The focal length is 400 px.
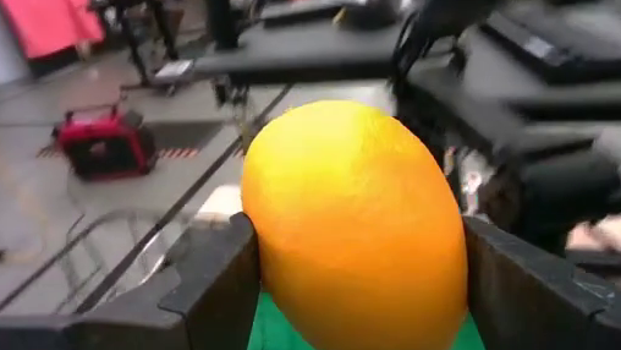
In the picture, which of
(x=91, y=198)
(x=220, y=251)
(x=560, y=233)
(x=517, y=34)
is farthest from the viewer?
(x=91, y=198)

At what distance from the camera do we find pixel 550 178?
0.838ft

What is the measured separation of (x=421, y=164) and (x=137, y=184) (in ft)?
8.328

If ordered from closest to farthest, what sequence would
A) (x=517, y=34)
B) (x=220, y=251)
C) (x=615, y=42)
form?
(x=220, y=251)
(x=615, y=42)
(x=517, y=34)

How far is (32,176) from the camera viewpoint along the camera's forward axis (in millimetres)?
2736

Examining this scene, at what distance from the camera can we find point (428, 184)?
9.6 cm

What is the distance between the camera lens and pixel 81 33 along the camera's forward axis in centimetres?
474.4

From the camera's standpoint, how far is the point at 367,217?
87 millimetres

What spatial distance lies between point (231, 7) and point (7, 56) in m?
5.212

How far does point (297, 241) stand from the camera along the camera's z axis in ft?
0.292

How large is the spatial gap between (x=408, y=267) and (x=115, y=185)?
2638mm

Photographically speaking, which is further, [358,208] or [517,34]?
[517,34]

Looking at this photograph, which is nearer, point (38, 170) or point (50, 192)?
point (50, 192)

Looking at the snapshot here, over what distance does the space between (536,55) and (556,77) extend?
61 millimetres

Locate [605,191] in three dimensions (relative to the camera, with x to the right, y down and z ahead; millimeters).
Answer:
(197, 11, 254)

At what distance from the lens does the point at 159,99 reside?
3.653 m

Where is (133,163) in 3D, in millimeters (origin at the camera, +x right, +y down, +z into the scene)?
(-1073, -72, 2441)

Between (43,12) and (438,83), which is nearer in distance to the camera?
(438,83)

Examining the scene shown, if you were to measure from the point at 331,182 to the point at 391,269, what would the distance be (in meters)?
0.023

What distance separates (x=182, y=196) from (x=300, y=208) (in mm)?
2238

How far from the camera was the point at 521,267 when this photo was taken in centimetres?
7.4

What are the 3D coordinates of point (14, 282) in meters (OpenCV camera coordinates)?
(-1.348, 0.486, 1.849)

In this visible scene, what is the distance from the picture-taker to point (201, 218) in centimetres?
49.5
